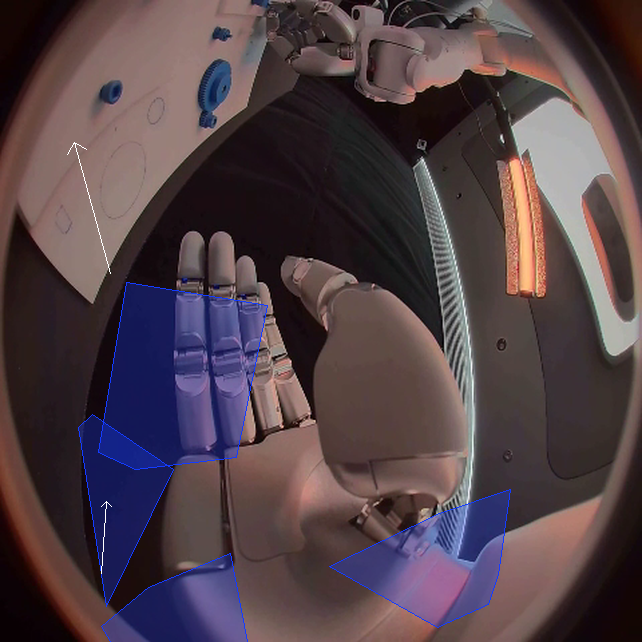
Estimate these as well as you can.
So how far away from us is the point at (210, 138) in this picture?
roughly 0.20 metres
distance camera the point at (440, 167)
roughly 1.86 metres
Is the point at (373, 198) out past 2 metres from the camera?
no
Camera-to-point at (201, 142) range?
roughly 0.18 metres
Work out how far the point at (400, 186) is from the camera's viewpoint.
roughly 1.74 metres
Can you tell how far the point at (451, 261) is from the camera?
roughly 1.65 metres
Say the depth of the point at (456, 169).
roughly 1.57 metres
